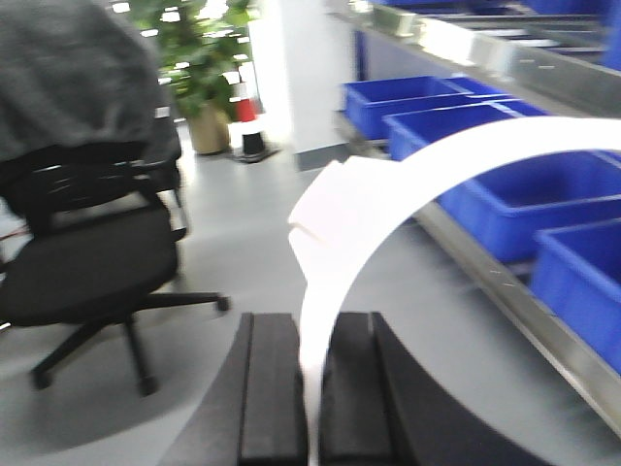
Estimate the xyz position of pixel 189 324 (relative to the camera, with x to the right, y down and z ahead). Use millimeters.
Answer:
(-432, 385, 1722)

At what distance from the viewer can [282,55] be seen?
226.6 centimetres

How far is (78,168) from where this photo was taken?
4.614ft

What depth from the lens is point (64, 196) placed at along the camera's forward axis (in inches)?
56.97

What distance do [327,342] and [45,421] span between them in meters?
1.683

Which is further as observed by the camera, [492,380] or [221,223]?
[221,223]

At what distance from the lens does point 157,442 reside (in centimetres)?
134.8

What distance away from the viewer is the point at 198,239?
85.96 inches

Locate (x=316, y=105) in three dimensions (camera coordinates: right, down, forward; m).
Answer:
(0.031, -0.557, 2.391)

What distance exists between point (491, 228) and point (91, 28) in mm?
1171

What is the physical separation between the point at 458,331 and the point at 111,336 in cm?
119.8

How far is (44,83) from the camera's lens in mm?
1254

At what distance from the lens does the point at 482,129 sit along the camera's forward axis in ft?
0.381

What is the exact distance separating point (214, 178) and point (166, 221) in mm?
1238

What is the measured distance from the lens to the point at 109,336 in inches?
68.10

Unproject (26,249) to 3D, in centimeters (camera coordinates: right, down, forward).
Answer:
(-86.9, 9.7, 148.3)

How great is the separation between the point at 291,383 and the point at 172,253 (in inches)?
53.68

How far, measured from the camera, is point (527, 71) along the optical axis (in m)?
0.873

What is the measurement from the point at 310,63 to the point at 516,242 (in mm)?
1493

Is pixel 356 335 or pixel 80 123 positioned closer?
pixel 356 335

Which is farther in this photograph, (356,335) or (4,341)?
(4,341)

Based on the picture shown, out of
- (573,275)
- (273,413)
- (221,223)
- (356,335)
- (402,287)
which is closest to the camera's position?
(273,413)

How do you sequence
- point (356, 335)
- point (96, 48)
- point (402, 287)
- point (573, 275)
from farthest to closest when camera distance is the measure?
1. point (402, 287)
2. point (96, 48)
3. point (573, 275)
4. point (356, 335)
